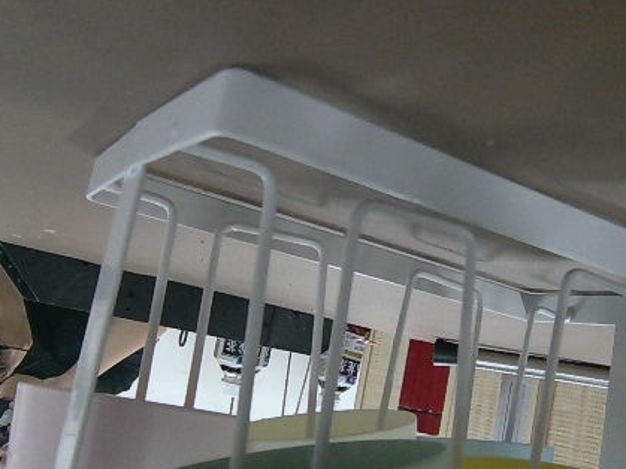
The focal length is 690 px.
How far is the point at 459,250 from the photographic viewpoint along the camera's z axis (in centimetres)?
28.2

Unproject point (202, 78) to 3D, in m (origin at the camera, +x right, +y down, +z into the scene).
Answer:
(-0.024, -0.034, 0.154)

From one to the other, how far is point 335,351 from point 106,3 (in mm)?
94

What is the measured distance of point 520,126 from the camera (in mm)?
143

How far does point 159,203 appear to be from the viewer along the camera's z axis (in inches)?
9.33

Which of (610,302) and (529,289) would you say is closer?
(610,302)

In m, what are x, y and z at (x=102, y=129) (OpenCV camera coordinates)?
(-0.062, -0.031, 0.211)

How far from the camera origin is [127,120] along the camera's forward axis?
7.70 inches

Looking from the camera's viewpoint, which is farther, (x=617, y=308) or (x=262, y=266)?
(x=617, y=308)

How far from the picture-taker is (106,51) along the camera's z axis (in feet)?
0.49

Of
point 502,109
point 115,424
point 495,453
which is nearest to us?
point 502,109

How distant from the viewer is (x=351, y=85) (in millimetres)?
141

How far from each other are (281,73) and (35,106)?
0.308ft

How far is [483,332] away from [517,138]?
0.48m

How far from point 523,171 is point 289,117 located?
0.206 ft

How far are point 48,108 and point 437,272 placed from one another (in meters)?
0.18

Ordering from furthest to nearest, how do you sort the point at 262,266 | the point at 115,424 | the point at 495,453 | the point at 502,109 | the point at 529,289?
the point at 529,289 → the point at 495,453 → the point at 115,424 → the point at 262,266 → the point at 502,109

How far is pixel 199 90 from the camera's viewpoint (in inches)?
6.05

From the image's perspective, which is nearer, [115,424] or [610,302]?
[115,424]

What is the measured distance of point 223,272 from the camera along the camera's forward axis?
1.755 feet

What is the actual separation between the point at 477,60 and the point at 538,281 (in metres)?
0.22

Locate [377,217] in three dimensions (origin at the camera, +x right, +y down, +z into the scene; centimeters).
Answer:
(2.4, -0.6, 25.4)

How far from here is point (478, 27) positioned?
0.11 metres
